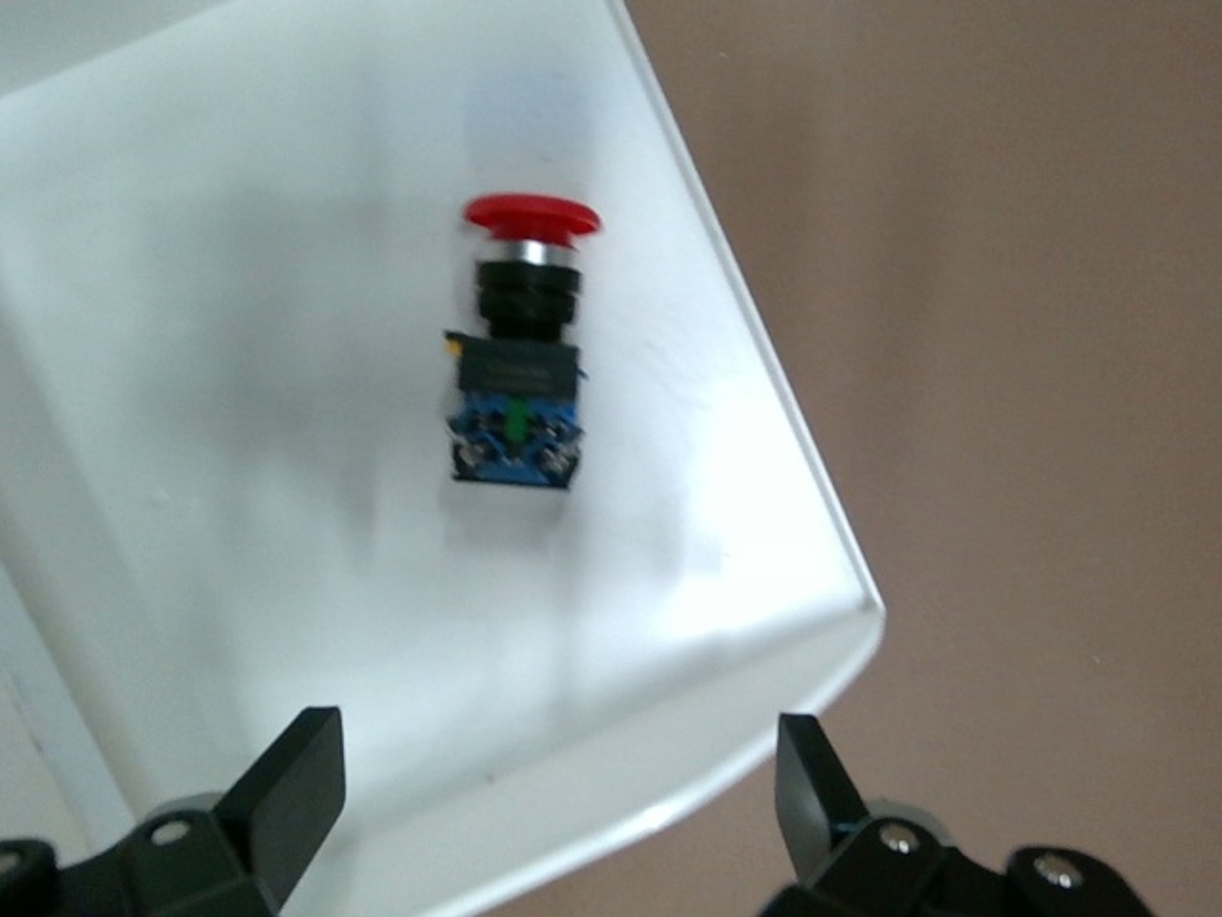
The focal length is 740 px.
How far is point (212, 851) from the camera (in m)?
0.103
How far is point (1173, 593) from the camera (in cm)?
38.2
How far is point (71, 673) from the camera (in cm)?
23.0
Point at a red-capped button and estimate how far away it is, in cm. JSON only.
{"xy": [541, 218], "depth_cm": 20.5}
